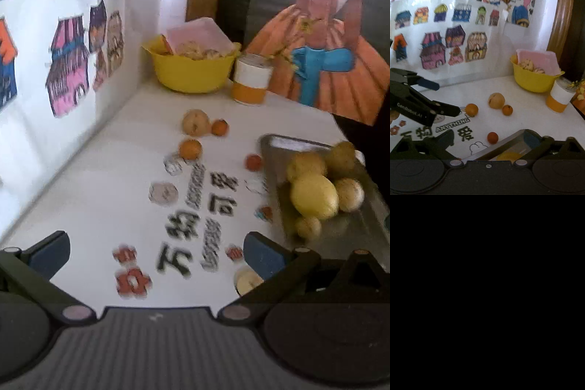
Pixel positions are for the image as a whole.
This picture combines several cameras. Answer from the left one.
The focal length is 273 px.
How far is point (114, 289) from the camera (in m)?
0.214
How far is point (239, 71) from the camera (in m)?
0.533
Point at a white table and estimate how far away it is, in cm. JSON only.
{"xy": [96, 192], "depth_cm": 31.0}
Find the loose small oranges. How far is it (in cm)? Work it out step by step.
Position in the image: (190, 149)
Opposite edges: (178, 149), (202, 149)
Apparent span = 202 - 178 = 24 px
Actual span: about 3.3 cm
Distance from the camera = focal length * actual span / apparent span = 273 * 3.3 / 24 = 37.5 cm
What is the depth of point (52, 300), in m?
0.062
